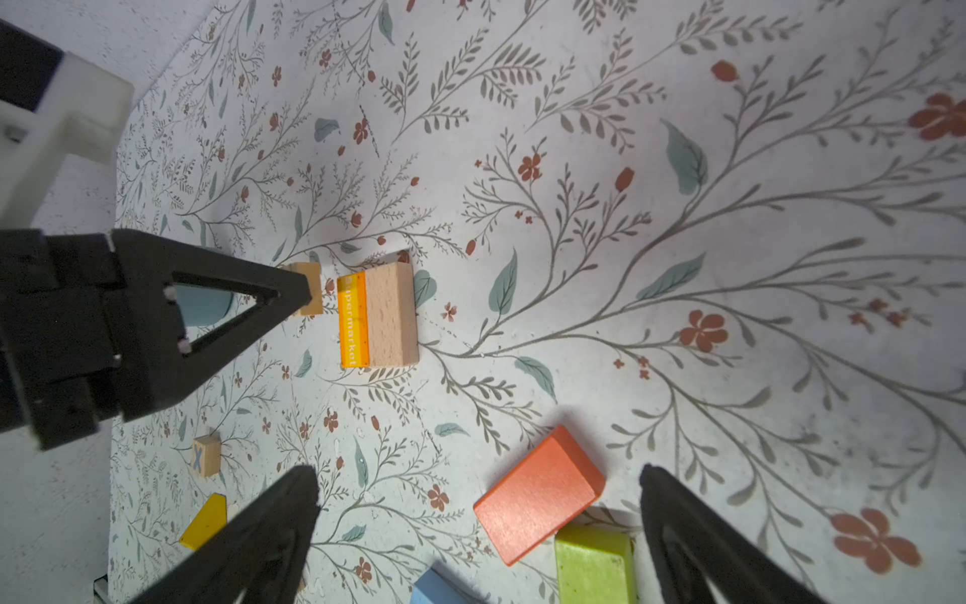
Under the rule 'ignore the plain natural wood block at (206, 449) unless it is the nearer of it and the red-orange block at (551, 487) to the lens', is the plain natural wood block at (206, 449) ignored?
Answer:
yes
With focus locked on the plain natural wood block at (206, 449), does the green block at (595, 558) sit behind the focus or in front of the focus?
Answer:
in front of the focus
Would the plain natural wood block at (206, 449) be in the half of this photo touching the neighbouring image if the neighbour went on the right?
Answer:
no
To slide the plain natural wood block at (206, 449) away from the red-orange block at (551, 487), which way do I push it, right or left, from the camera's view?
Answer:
left
